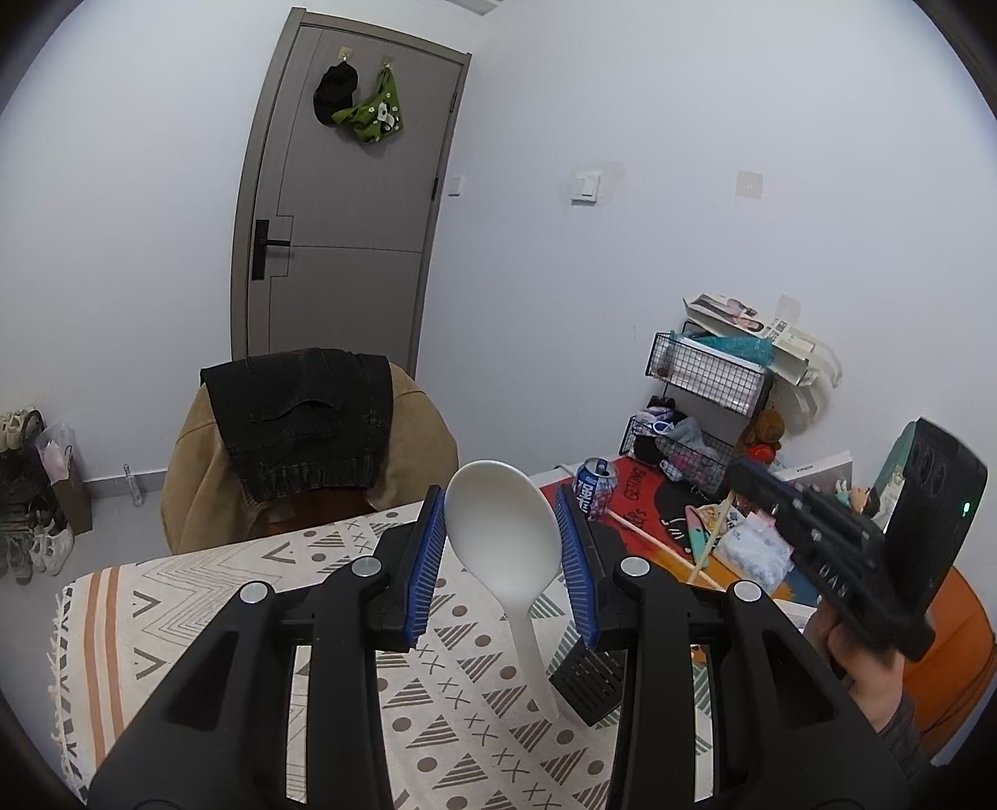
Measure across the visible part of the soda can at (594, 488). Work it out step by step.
Real span ≈ 5.9 cm
Opposite edges: (574, 479), (611, 496)
Apparent span = √((611 - 574)² + (496 - 479)²) = 41 px
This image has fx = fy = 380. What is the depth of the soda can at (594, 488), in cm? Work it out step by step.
Distance = focal length × real span / apparent span = 380 × 5.9 / 41 = 54.7 cm
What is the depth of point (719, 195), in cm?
69.9
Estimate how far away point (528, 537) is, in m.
0.11
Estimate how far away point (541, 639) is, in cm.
36.5
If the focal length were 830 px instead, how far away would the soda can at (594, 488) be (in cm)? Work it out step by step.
Distance = focal length × real span / apparent span = 830 × 5.9 / 41 = 119.4 cm
